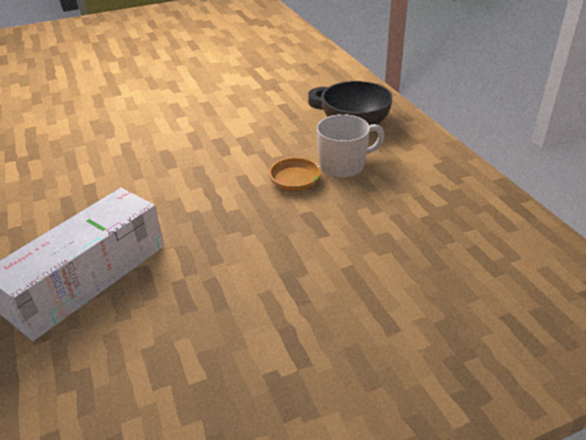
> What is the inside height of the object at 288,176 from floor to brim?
1.3 centimeters
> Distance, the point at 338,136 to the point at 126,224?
39.6 centimeters
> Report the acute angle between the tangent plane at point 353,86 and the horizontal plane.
82 deg
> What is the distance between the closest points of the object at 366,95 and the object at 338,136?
3.7 centimeters
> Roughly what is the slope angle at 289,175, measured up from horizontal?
0 deg
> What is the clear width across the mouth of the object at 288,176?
7.5 centimeters
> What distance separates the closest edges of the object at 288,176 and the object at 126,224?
19.7 centimeters
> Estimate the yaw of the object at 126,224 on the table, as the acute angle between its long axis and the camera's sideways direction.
53 deg
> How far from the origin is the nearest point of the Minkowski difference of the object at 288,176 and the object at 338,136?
0.9 centimeters
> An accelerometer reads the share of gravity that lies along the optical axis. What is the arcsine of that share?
39 deg
